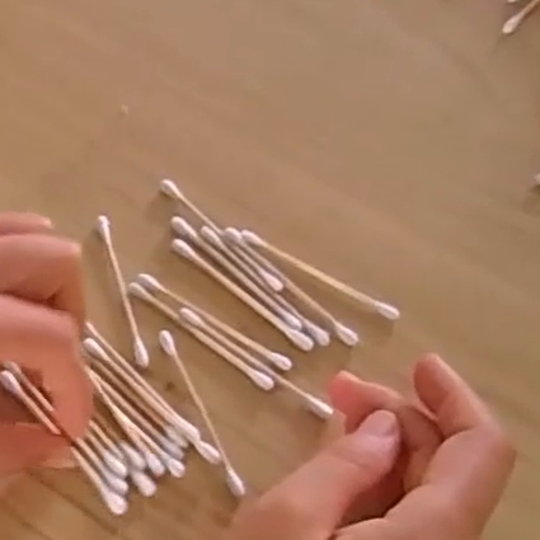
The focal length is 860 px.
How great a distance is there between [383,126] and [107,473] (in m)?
0.201

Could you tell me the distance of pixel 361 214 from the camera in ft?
1.227

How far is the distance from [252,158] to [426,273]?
93 mm

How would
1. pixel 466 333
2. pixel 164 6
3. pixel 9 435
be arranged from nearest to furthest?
pixel 9 435, pixel 466 333, pixel 164 6

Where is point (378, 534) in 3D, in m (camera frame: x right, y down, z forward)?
(0.029, 0.071, 0.230)

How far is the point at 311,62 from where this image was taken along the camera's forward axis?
425 mm

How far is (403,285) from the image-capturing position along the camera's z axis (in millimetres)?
353

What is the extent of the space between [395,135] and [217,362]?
5.52 inches

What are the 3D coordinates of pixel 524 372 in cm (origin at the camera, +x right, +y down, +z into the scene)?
(9.5, 4.0, 33.6)

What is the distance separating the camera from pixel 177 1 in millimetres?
445

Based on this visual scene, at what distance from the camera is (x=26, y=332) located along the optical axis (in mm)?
258

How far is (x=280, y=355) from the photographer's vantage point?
0.332 m

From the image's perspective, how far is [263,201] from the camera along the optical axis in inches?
14.75

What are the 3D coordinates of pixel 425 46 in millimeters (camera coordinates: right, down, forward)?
(71, -104, 432)

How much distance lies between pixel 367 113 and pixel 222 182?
0.076m

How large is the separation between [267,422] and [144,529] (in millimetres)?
60

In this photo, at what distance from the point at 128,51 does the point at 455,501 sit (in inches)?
10.87

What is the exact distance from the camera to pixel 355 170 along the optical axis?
38.9cm

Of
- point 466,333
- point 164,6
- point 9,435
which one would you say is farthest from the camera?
point 164,6

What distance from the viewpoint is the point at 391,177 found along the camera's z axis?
38.7 centimetres

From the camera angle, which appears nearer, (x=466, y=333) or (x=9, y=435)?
(x=9, y=435)
